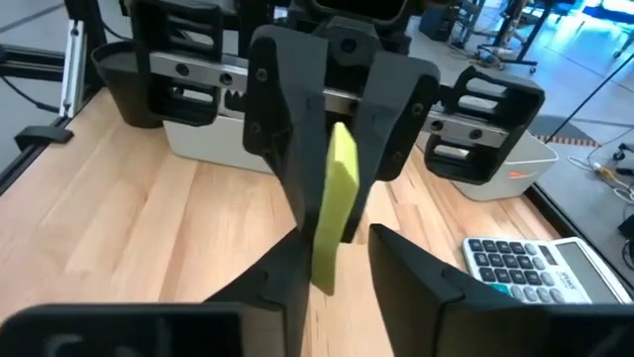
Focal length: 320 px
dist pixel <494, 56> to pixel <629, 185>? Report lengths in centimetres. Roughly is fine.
248 centimetres
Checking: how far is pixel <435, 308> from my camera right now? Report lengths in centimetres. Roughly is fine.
6 centimetres
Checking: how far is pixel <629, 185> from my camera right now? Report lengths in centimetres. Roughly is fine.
253 centimetres
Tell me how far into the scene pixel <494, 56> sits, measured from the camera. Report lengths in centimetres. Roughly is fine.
430 centimetres
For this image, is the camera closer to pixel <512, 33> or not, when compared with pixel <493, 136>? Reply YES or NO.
NO
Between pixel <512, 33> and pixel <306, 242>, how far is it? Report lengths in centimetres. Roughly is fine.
543 centimetres
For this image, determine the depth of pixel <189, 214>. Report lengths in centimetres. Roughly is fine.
38 centimetres
